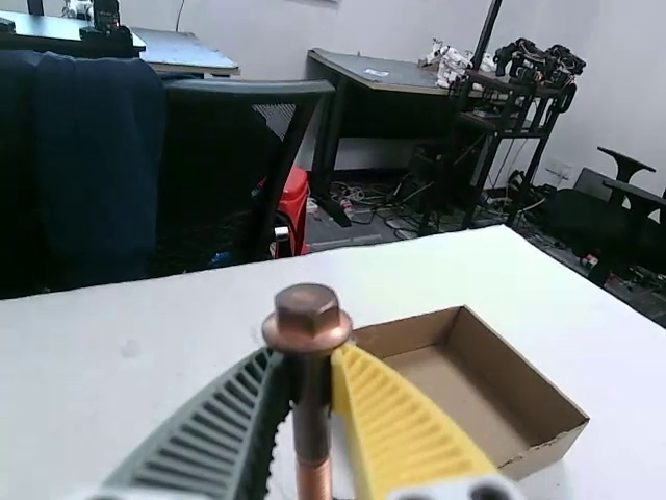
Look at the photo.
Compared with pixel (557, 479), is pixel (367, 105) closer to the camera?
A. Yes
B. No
B
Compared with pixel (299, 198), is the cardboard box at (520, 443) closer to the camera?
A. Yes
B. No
A
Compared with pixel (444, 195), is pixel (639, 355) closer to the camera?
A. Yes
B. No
A
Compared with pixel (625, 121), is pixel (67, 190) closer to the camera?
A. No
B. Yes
B
